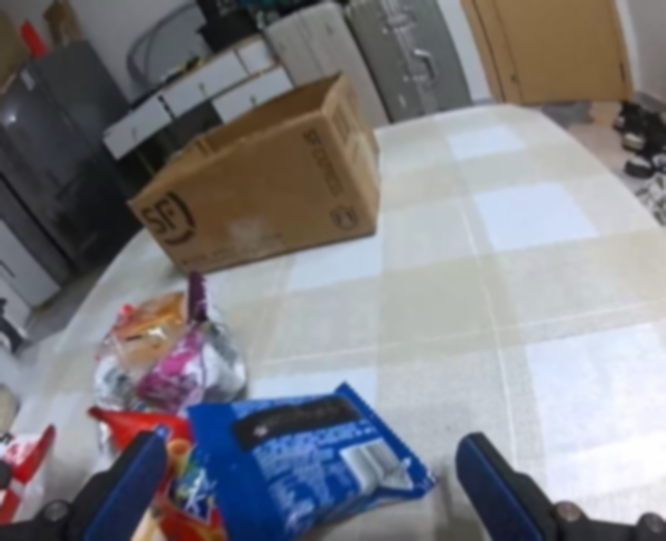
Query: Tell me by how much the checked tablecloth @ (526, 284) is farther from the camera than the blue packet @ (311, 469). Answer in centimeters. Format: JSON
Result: {"estimate_cm": 8.2}
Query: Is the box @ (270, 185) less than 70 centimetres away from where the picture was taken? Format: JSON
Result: {"estimate": true}
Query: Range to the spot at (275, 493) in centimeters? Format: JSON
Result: {"estimate_cm": 9.4}
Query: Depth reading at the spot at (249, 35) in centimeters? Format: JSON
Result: {"estimate_cm": 132.2}
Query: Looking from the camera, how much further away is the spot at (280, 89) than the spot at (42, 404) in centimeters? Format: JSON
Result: {"estimate_cm": 110.2}
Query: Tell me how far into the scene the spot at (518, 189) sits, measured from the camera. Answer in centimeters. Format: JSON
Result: {"estimate_cm": 26.3}
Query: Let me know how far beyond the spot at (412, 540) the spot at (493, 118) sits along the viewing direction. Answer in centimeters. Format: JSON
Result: {"estimate_cm": 30.5}
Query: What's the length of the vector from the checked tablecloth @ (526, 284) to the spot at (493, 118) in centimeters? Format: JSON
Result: {"estimate_cm": 32.7}
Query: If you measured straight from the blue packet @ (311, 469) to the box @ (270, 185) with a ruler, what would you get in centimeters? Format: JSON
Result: {"estimate_cm": 22.0}
